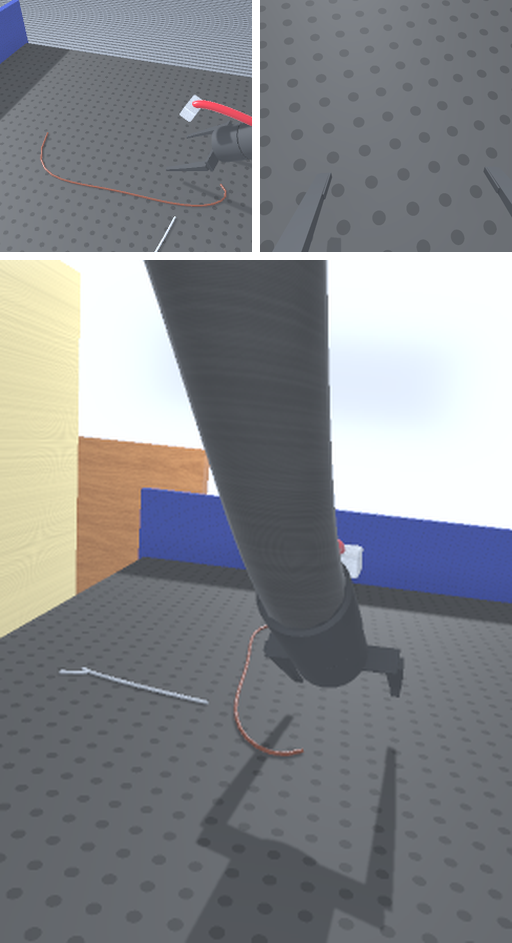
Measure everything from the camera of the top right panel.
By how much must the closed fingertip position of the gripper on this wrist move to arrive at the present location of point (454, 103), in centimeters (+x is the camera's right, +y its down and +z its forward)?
(4.6, -4.7, 5.2)

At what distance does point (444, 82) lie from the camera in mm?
185

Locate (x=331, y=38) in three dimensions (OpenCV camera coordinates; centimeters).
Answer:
(-5.3, -8.5, 19.7)

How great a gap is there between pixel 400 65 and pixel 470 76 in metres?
0.07

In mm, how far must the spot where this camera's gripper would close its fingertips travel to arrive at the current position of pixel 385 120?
55

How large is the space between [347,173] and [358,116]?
4.6 cm

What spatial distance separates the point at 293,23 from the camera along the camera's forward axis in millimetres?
202

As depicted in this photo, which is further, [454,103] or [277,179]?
[454,103]

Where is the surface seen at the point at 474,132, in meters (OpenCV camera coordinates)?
(0.073, 0.005, 0.167)

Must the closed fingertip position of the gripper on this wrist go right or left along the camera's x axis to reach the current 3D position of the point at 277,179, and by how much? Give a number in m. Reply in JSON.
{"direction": "left", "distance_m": 0.090}

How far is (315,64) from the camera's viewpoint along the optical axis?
0.18 meters

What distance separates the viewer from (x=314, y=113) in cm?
16.6

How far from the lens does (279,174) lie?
146 mm

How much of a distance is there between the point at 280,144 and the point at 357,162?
2.38 inches

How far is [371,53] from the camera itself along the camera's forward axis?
19.3 centimetres

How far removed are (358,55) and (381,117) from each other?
0.07 metres

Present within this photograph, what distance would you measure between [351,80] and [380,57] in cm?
3.7

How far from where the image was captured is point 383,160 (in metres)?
0.15

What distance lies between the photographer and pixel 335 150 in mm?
155

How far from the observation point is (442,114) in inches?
6.77

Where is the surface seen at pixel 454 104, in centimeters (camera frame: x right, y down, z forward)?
(6.0, -1.9, 17.6)
